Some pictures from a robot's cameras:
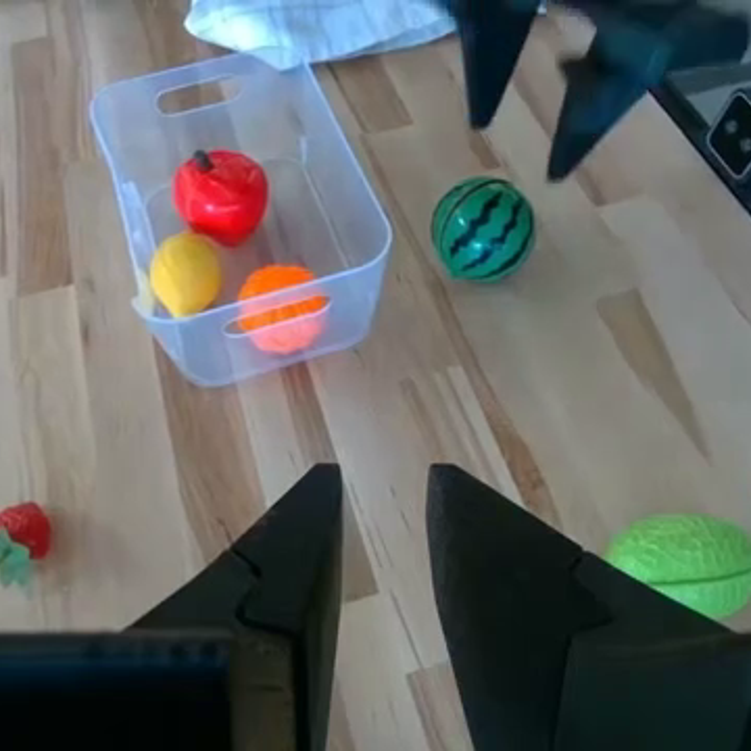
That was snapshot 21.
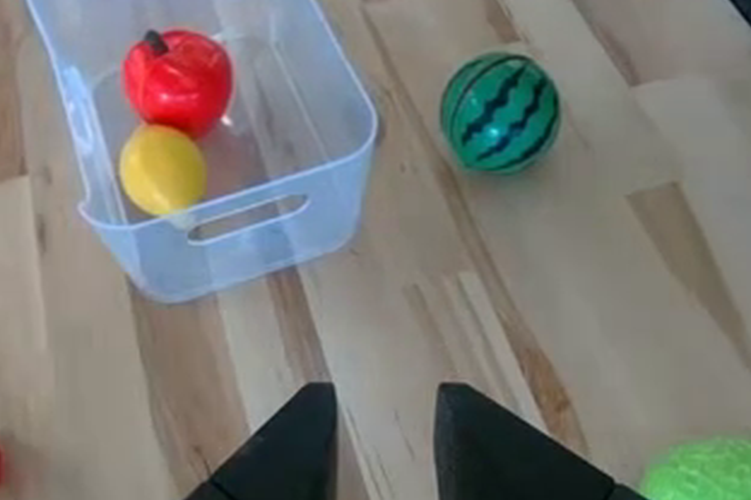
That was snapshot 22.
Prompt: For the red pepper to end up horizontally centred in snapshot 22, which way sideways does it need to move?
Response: Right.

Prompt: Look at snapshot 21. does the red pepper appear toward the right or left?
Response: Left.

